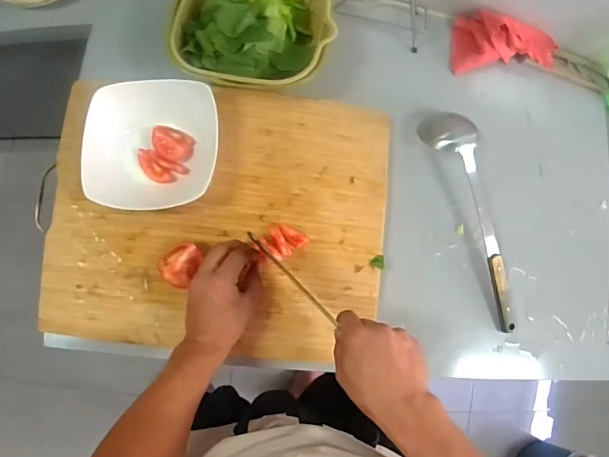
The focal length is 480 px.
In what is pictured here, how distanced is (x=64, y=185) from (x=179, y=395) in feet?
1.095

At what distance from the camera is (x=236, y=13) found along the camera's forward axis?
0.559 meters

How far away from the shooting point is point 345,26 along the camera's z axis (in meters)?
0.680

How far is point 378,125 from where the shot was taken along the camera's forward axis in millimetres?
677

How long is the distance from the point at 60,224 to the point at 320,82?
1.326ft

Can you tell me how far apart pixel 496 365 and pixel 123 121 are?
0.625 m

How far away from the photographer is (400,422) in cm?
42.0

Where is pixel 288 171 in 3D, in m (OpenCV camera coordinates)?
(-0.020, -0.077, 0.642)

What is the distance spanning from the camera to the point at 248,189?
2.054 ft

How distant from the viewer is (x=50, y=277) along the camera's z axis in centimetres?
57.4

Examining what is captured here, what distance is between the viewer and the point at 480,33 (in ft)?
2.301

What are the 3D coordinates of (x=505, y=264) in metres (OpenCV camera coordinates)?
(0.303, 0.047, 0.682)

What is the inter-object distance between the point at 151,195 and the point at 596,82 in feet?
2.543

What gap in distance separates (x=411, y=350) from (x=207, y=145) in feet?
1.130

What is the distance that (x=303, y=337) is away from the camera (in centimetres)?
60.9

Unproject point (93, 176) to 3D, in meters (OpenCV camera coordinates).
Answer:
(-0.254, -0.070, 0.545)

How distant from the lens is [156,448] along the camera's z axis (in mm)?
375

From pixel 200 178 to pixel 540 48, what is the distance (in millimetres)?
591
